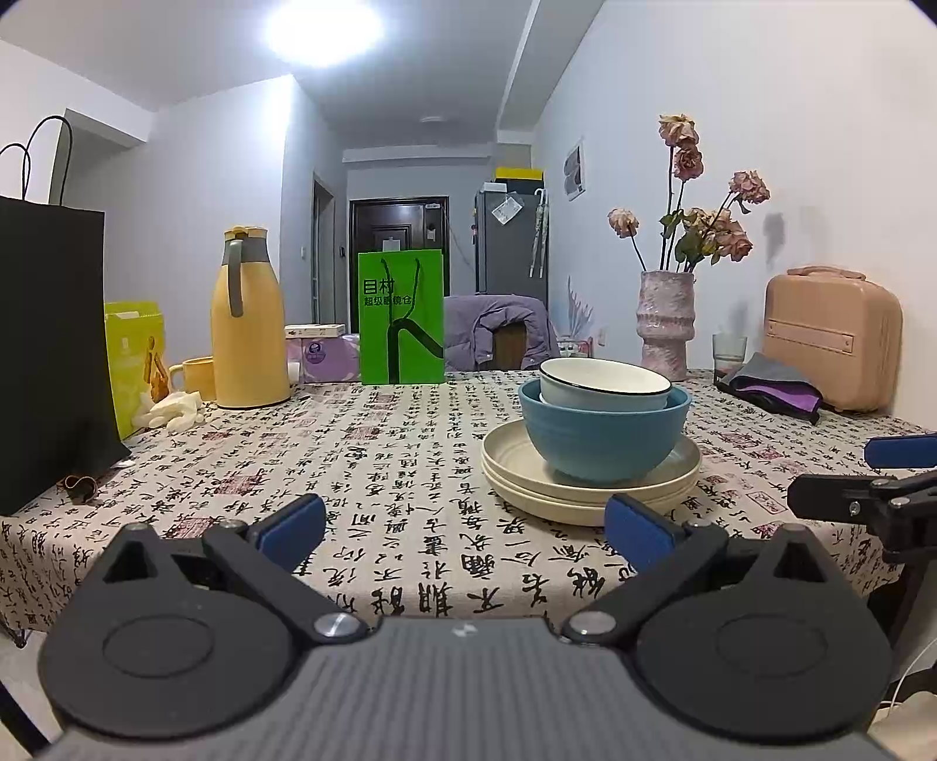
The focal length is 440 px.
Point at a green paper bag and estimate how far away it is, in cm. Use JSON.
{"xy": [398, 284], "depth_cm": 88.1}
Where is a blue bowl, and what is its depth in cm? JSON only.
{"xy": [597, 448], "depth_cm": 31.5}
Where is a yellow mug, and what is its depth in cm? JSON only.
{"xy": [197, 371], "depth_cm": 74.8}
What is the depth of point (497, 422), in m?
0.628
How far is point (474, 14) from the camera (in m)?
2.050
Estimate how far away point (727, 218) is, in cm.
80.2
